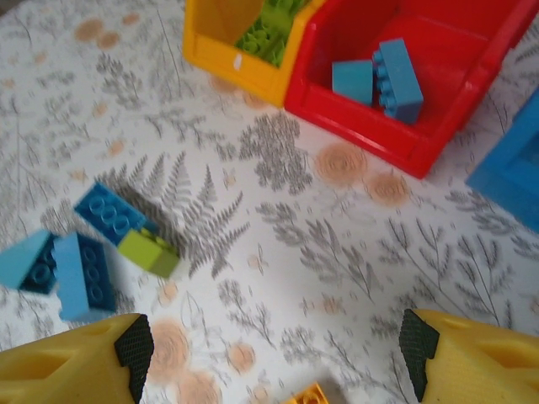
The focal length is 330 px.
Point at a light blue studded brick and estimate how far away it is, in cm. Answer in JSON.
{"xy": [350, 76], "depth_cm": 26.3}
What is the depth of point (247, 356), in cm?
22.1
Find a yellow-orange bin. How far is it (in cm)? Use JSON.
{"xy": [216, 23], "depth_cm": 30.7}
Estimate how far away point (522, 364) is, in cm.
6.9
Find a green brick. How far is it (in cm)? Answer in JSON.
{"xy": [146, 250], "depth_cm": 23.1}
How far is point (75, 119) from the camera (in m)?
0.34
